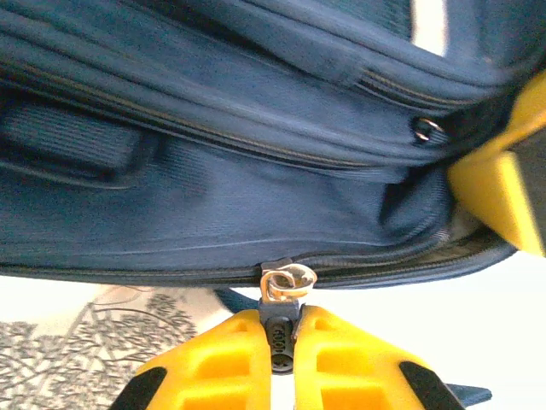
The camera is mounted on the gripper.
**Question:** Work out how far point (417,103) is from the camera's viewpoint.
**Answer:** 9.7 centimetres.

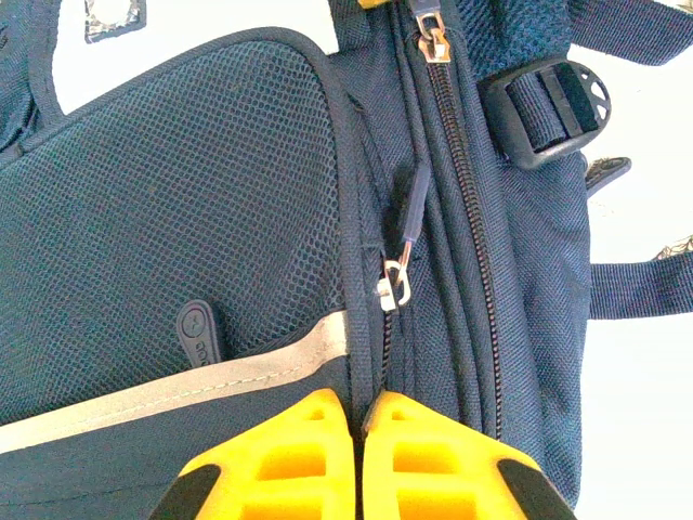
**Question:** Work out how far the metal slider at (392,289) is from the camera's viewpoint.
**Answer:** 10.5 centimetres.

